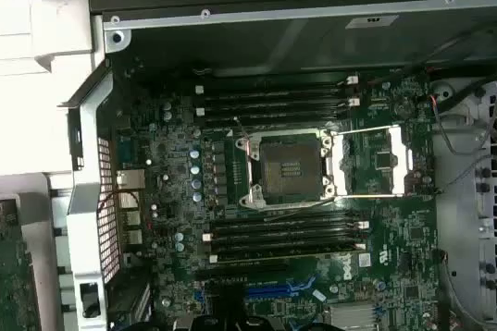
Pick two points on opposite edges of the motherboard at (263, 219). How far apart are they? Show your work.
Physical span ≈ 30.3 cm
Opposite edges: (124, 224), (435, 213)
Span in the image = √((435 − 124)² + (224 − 213)²) = 311 px
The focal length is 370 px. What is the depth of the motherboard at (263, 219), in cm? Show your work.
Depth = focal length × physical span ÷ span in the image = 370 × 30.3 ÷ 311 = 36.0 cm
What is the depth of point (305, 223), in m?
0.353
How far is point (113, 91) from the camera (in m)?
0.222
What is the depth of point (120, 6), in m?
0.198
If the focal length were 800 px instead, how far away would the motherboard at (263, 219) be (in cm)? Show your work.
Depth = focal length × physical span ÷ span in the image = 800 × 30.3 ÷ 311 = 77.9 cm
